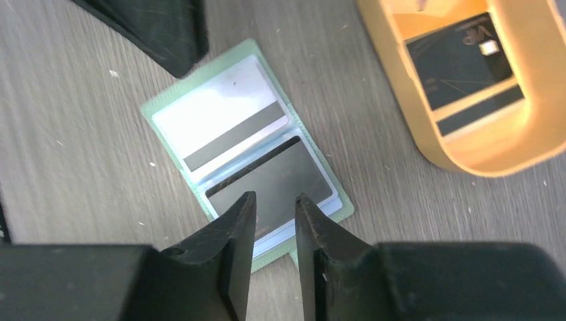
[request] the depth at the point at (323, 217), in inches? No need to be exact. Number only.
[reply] 4
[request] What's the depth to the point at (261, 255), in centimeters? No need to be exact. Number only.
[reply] 23
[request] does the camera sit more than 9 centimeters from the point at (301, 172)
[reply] Yes.
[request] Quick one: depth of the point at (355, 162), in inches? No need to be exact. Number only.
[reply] 9
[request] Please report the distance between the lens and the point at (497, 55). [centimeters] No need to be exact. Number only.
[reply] 22
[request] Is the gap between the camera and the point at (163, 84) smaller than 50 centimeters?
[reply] Yes.
